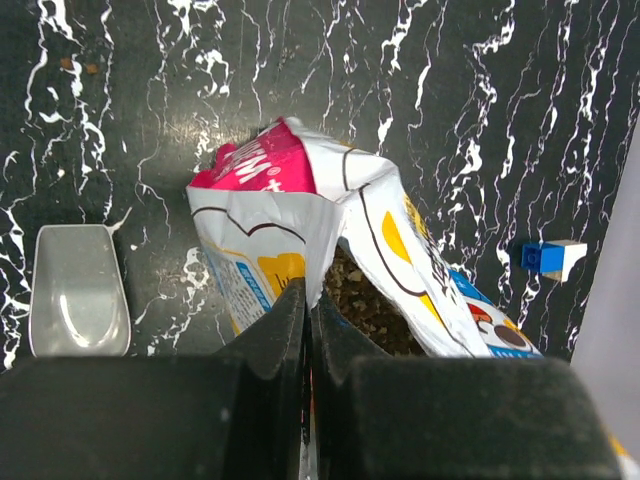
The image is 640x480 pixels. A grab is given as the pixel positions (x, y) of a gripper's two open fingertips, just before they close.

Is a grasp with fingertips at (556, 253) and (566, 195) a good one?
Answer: No

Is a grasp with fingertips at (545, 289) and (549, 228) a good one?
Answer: Yes

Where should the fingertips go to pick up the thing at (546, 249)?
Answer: [[545, 283], [550, 234]]

